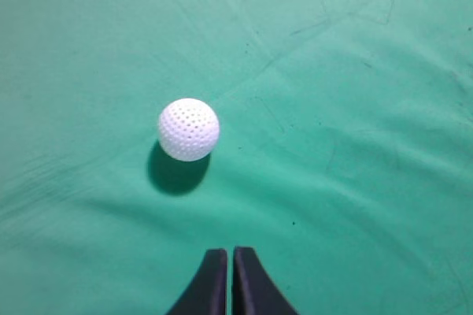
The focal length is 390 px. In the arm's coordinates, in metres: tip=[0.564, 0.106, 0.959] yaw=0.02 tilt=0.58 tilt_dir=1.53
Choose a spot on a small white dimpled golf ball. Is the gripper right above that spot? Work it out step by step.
Small white dimpled golf ball: at (189, 125)
Going straight down, the gripper lands at: (220, 268)
Error right in the picture ≈ -0.021 m
Error up in the picture ≈ 0.085 m
Picture right, in the arm's axes = (cos(yaw), sin(yaw)) = (cos(0.02), sin(0.02)) = (1.000, 0.020)
Picture up, in the arm's axes = (-sin(yaw), cos(yaw)) = (-0.020, 1.000)
Move = error right × picture right + error up × picture up = -0.021 × (1.000, 0.020) + 0.085 × (-0.020, 1.000) = (-0.023, 0.085) m
Goal = tip + move = (0.564, 0.106) + (-0.023, 0.085) = (0.541, 0.191) m
Distance to move = √((-0.023)² + 0.085²) = 0.088 m
Lined up (within 0.02 m)? 0.088 ≥ 0.02, so no
